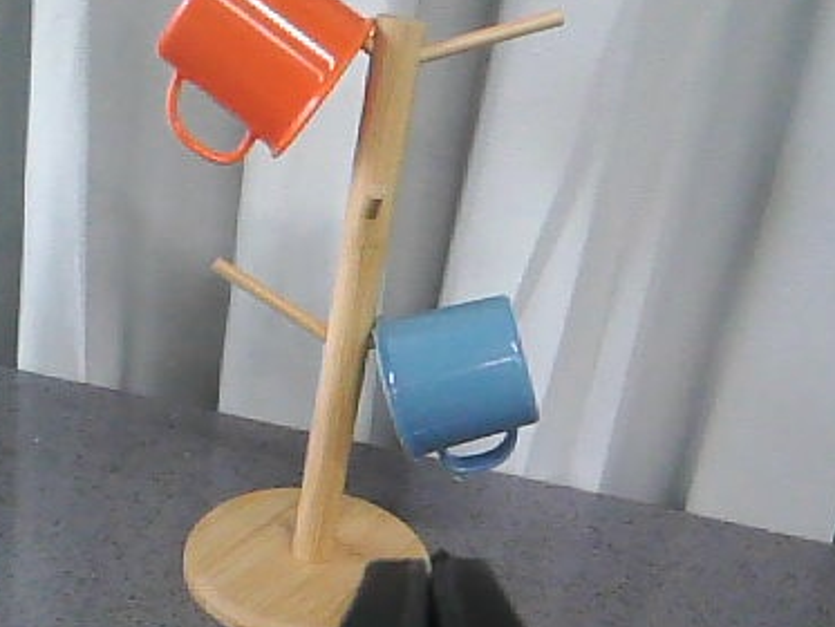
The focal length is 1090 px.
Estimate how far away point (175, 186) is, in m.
0.687
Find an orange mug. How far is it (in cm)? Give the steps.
Position in the image: (256, 34)
Endpoints: (177, 9), (315, 109)
Span in pixels = √((315 − 177)² + (109 − 9)²) = 170 px
True span ≈ 6.8 cm
Depth = focal length × true span ÷ span in pixels = 1090 × 6.8 ÷ 170 = 43.6 cm
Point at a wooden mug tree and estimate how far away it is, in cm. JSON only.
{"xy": [276, 560], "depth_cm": 56.4}
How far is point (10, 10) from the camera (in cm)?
64.9
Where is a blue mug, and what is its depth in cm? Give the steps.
Position in the image: (455, 375)
Endpoints: (389, 405), (526, 371)
Span in pixels = √((526 − 389)² + (405 − 371)²) = 141 px
True span ≈ 6.6 cm
Depth = focal length × true span ÷ span in pixels = 1090 × 6.6 ÷ 141 = 51.0 cm
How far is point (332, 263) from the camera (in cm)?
68.7
